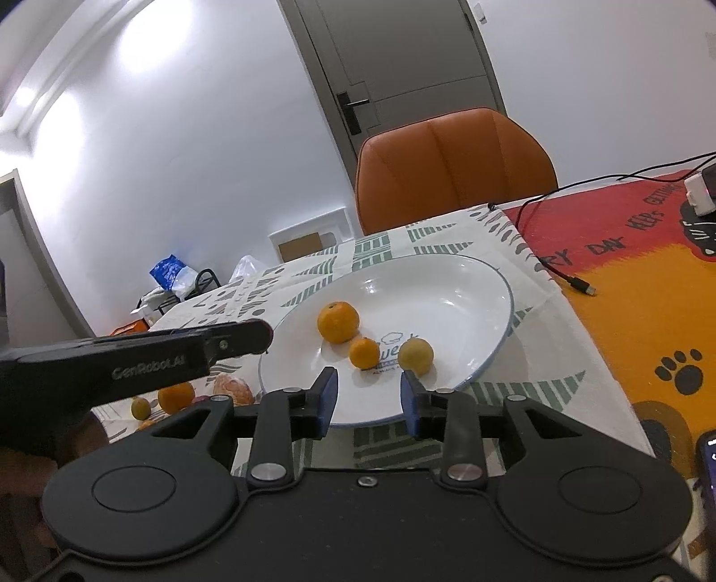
1. How wide does the small orange at x=365, y=353 measure? Tell me briefly.
About 24 mm.
2. From where the camera stands, is the plate at x=448, y=287 or the small orange at x=365, y=353 closer? Answer in a sentence.
The small orange is the nearer one.
3. How far away does the yellowish fruit at x=416, y=356 sit from the point where this was shot? Answer in a sentence.
Its depth is about 227 mm.
4. How far is the plate at x=448, y=287 from the small orange at x=365, y=353? Tell me briefly.
roughly 100 mm
